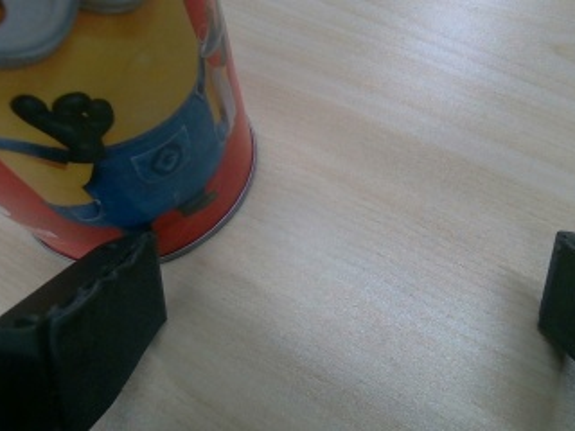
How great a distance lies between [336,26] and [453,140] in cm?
6.6

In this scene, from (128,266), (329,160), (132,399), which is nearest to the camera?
(128,266)

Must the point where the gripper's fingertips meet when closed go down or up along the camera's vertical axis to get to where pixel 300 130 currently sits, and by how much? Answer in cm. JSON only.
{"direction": "up", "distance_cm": 3.5}

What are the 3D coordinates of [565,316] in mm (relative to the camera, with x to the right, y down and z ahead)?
(57, 21, 75)

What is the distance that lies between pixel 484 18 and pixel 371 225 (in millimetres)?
103

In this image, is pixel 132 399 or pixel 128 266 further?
pixel 132 399

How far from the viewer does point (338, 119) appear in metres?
0.131

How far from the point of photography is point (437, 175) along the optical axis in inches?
4.72

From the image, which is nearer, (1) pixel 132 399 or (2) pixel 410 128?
(1) pixel 132 399

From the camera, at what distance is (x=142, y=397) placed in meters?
0.097

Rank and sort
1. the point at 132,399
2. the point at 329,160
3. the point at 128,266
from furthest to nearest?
the point at 329,160
the point at 132,399
the point at 128,266

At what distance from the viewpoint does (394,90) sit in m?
0.135

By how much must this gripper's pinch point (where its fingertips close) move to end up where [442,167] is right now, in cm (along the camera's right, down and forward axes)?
(3.3, -2.2, 0.9)

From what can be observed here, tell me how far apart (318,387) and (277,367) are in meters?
0.011

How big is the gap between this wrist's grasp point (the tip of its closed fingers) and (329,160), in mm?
27

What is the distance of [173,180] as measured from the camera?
0.090m

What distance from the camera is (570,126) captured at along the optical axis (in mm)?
125

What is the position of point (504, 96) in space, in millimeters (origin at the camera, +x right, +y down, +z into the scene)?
(76, -42, 132)

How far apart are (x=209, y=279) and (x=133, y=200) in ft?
0.108

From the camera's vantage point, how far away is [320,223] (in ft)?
0.376

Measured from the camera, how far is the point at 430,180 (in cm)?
11.9

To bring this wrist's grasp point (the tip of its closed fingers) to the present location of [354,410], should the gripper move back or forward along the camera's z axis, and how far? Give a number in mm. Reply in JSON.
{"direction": "back", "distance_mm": 18}

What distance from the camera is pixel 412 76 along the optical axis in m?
0.138

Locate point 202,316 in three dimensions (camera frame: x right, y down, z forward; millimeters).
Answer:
(-22, 27, 105)

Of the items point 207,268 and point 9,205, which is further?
point 207,268

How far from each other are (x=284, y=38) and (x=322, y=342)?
4.40 inches

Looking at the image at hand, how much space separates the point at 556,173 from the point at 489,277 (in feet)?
0.144
